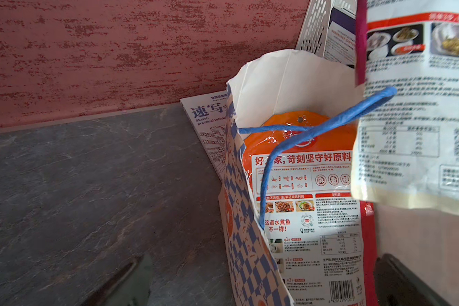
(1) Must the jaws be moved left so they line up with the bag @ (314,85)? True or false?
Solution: false
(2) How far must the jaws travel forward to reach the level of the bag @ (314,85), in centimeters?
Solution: 25.8
